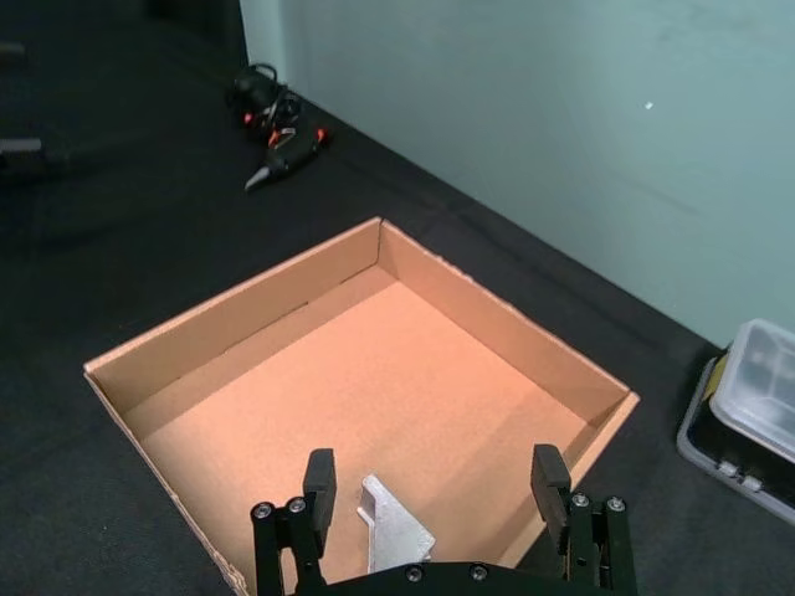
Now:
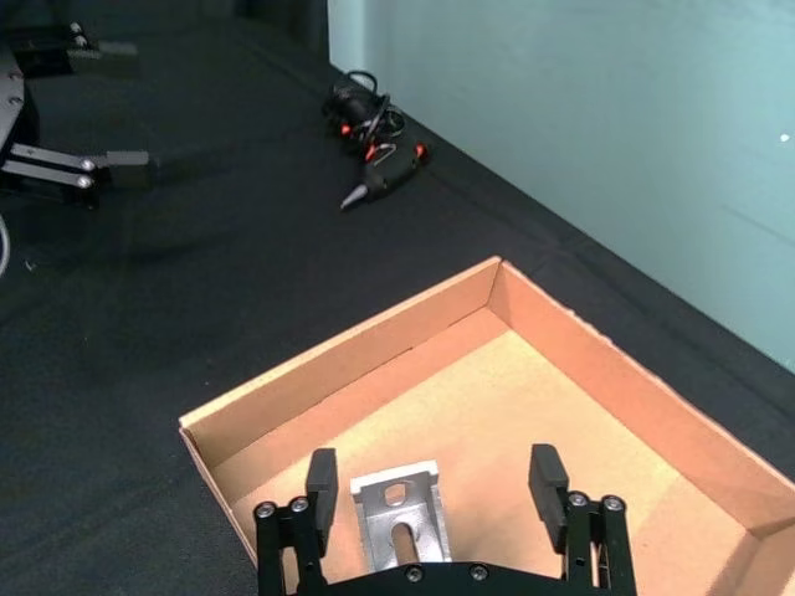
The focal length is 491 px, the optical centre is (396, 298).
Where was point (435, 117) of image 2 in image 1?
[354, 108]
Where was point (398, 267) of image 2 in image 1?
[298, 237]
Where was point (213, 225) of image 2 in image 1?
[122, 211]
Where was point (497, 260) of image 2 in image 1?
[378, 220]
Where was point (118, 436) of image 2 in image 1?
[34, 395]
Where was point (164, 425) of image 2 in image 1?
[76, 379]
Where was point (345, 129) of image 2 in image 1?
[248, 117]
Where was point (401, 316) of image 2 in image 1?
[290, 271]
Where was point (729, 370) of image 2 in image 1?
[587, 302]
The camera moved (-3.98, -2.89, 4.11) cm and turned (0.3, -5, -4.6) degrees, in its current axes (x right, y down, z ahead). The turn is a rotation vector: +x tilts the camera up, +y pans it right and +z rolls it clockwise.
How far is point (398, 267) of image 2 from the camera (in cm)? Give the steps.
In image 1: (298, 237)
Lens distortion: small
Corrected for the turn = (298, 237) rotated by (-0.3, 5, 4.6) degrees = (347, 235)
Parallax in x = 347 - 398 = -51 px
Pixels from centre = 347 - 396 = -49 px
Depth = (focal length * move right - pixels from centre * move ahead) / parallax = (491 * (-3.98) - (-49) * 4.11) / (-51) = (-1954.18 - (-201.39)) / (-51) = -1752.79 / (-51) = 34.4 cm
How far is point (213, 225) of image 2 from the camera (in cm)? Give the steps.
In image 1: (122, 211)
Lens distortion: small
Corrected for the turn = (122, 211) rotated by (-0.3, 5, 4.6) degrees = (183, 198)
Parallax in x = 183 - 213 = -30 px
Pixels from centre = 183 - 396 = -213 px
Depth = (focal length * move right - pixels from centre * move ahead) / parallax = (491 * (-3.98) - (-213) * 4.11) / (-30) = (-1954.18 - (-875.43)) / (-30) = -1078.75 / (-30) = 36.0 cm
